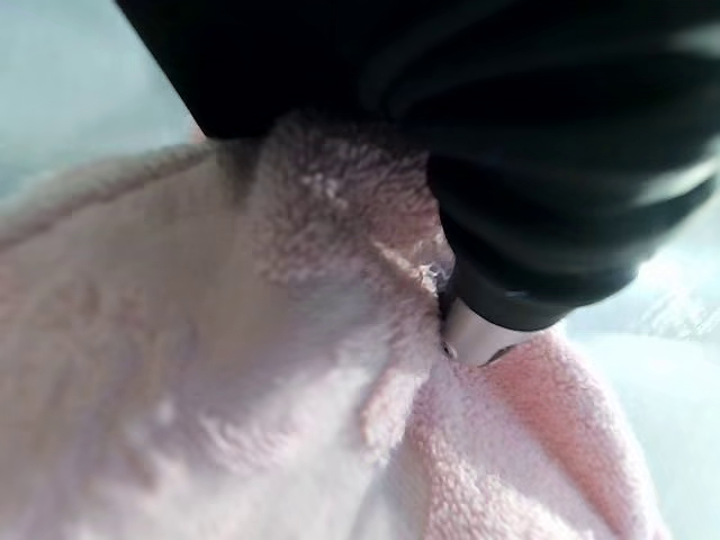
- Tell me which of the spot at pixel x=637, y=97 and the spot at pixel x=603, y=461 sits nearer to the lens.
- The spot at pixel x=637, y=97
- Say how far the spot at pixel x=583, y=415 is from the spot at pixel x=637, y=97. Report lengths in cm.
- 9.2 centimeters
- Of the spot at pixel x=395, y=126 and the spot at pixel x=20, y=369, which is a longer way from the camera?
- The spot at pixel x=20, y=369
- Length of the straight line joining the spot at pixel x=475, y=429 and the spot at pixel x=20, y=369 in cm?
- 15.1 centimeters
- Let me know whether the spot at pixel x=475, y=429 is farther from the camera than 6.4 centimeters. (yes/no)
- Yes
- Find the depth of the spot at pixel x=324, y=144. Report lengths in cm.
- 9.8 centimeters
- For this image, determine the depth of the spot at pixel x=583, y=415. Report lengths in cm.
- 10.4 centimeters
